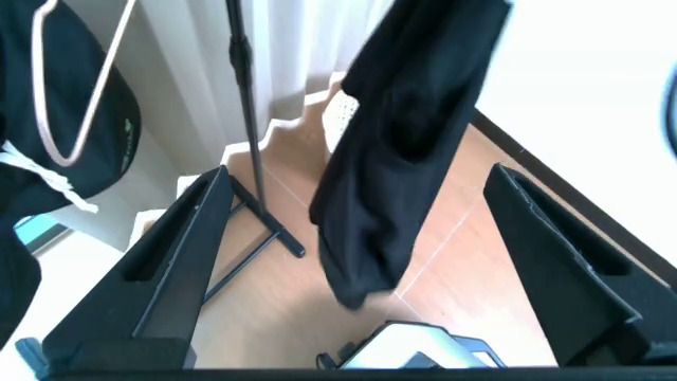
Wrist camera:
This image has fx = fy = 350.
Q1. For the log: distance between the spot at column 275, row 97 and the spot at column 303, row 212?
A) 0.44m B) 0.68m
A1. A) 0.44m

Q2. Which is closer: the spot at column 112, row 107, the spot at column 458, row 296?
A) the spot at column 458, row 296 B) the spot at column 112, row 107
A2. B) the spot at column 112, row 107

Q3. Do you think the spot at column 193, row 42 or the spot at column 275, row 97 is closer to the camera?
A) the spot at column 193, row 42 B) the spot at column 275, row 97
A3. A) the spot at column 193, row 42

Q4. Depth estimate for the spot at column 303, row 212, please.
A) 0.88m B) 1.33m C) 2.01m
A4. B) 1.33m

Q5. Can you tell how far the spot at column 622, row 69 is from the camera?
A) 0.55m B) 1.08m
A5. B) 1.08m

